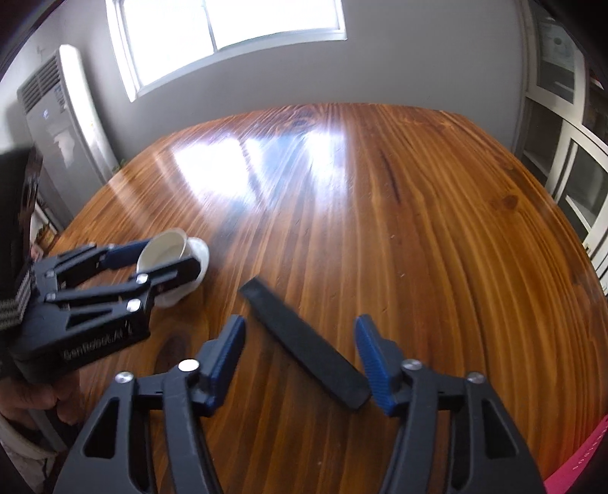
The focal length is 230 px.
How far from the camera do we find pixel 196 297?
171 millimetres

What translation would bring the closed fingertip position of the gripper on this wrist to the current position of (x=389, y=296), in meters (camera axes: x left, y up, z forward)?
(-0.060, 0.012, 0.019)

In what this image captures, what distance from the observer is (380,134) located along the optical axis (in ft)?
1.09

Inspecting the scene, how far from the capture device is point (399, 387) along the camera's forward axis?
6.6 centimetres

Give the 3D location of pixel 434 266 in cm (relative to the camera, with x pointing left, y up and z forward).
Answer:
(-10.2, -0.5, 15.6)

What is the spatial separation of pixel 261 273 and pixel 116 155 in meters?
2.00

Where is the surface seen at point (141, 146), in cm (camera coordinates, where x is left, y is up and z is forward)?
(110.9, 80.3, 123.4)

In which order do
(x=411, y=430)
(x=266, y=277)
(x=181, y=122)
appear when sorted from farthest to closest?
(x=181, y=122) > (x=266, y=277) > (x=411, y=430)

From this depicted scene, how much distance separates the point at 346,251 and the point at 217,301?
106mm

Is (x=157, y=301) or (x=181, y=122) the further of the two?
(x=181, y=122)

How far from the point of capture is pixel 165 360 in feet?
0.45

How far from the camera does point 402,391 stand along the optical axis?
6.5cm

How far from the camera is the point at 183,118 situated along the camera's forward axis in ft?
3.54

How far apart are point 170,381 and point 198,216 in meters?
0.21

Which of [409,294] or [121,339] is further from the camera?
[409,294]

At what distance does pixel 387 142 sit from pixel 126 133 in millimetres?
1778

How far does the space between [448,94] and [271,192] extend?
1.15 meters

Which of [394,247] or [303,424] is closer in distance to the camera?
[303,424]

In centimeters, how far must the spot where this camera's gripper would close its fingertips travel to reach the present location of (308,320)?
1.8

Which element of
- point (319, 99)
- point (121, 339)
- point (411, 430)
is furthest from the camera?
point (319, 99)

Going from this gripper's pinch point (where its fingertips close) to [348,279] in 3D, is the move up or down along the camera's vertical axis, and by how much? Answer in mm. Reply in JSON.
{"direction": "up", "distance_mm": 23}

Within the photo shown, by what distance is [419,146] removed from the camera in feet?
0.96

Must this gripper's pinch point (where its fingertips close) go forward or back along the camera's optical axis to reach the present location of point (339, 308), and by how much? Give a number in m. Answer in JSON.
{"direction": "forward", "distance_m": 0.019}

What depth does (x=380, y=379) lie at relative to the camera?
73 millimetres

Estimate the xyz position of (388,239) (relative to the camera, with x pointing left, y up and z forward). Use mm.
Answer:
(-73, 17, 181)

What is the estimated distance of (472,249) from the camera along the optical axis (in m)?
0.16

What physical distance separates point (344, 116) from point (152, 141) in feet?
4.68
